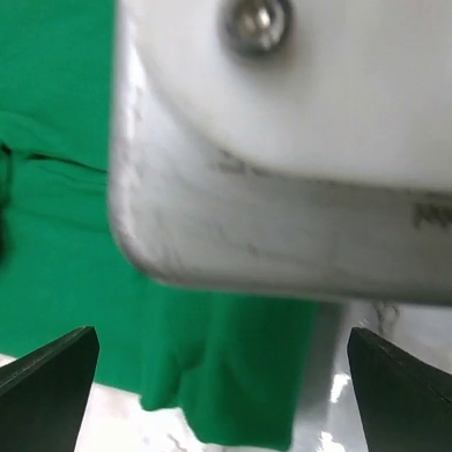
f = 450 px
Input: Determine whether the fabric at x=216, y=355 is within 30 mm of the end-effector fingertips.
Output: yep
